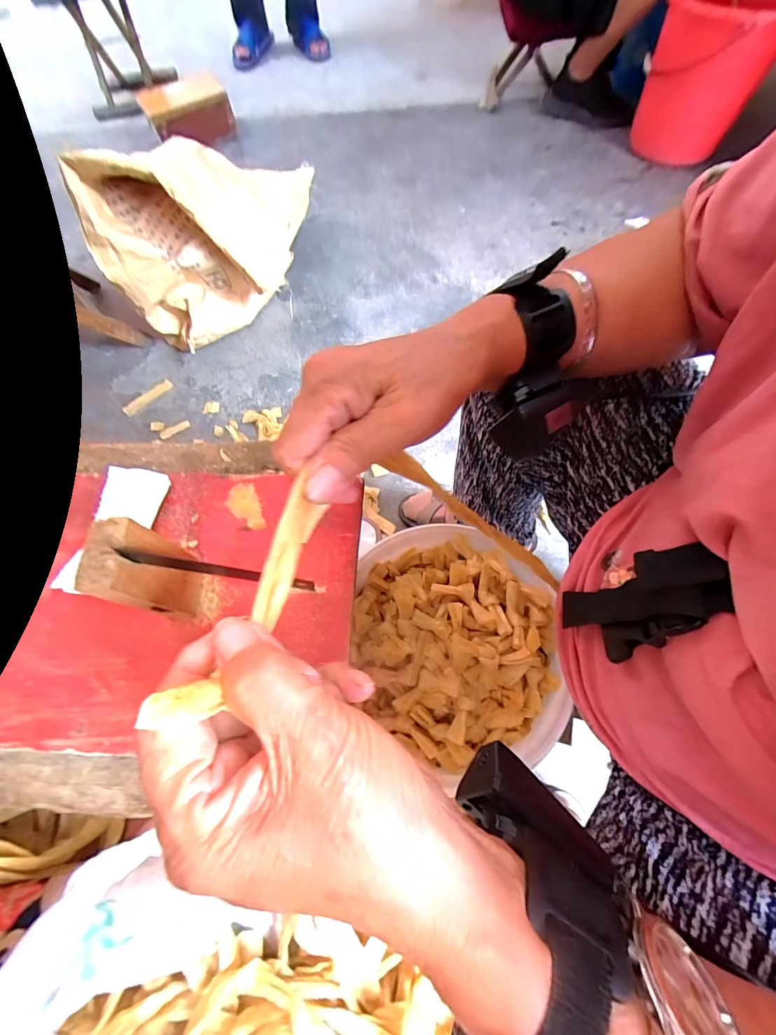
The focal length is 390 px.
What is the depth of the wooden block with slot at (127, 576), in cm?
20.0
